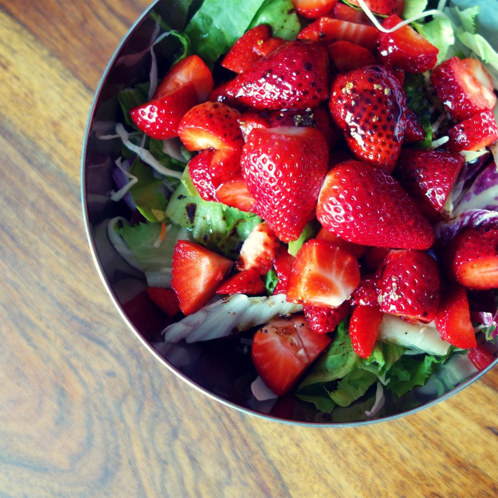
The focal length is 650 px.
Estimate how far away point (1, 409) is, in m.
0.26
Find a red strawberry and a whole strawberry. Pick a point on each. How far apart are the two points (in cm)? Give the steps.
Red strawberry: pixel (371, 209), depth ≈ 20.9 cm
Whole strawberry: pixel (285, 175), depth ≈ 20.7 cm
Gap in the image plane ≈ 2.9 cm
Depth gap = 20.9 - 20.7 = 0.2 cm
Straight-line distance = √(gap in the image plane² + depth gap²) = √(2.9² + 0.2²) = 2.9 cm
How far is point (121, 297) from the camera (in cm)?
22.3
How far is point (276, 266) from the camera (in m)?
0.24
